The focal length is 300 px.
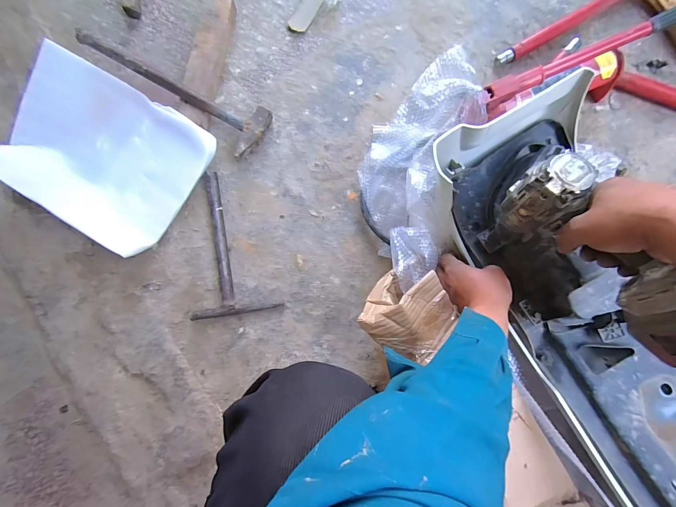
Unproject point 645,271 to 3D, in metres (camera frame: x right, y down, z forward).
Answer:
(0.320, 0.019, 0.316)

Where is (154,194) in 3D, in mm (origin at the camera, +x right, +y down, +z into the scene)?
(-401, -129, 664)

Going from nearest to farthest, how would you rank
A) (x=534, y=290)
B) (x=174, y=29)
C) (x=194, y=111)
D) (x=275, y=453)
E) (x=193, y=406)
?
1. (x=275, y=453)
2. (x=534, y=290)
3. (x=193, y=406)
4. (x=194, y=111)
5. (x=174, y=29)

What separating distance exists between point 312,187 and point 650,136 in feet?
2.281

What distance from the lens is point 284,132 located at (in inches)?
26.65

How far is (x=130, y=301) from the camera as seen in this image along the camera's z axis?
2.092 ft

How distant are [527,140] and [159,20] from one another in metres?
0.880

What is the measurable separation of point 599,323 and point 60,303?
3.441 ft

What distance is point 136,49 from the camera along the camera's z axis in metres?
0.742

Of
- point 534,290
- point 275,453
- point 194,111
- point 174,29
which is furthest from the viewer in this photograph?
point 174,29

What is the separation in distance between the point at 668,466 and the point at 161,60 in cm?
126.9

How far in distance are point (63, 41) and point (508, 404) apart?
1147mm

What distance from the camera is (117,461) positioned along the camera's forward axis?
61.7cm

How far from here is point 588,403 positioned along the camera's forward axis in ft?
1.691

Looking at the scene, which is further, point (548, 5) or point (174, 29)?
point (174, 29)

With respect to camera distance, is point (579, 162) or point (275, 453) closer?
point (275, 453)

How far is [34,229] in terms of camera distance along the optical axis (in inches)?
26.85

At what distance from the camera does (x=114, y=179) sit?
26.22 inches

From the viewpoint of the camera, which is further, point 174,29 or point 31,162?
point 174,29

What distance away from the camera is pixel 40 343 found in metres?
0.703

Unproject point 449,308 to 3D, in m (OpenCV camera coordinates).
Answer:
(0.170, 0.083, 0.463)

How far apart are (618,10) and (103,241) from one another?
1181 mm

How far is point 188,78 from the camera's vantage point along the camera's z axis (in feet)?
2.169
